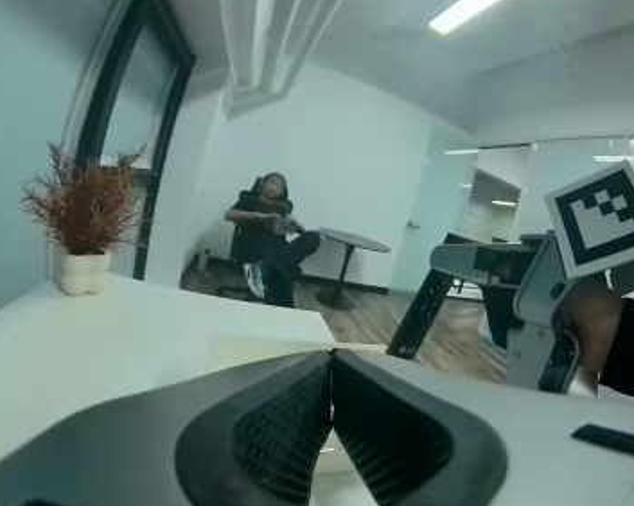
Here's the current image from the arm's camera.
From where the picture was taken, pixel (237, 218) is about 206 cm away.
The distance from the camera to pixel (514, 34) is 196 cm.
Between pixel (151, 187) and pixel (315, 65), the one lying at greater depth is pixel (315, 65).
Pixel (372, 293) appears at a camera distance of 353 cm.
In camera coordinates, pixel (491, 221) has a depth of 357 cm.
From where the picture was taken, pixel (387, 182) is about 320 cm away.
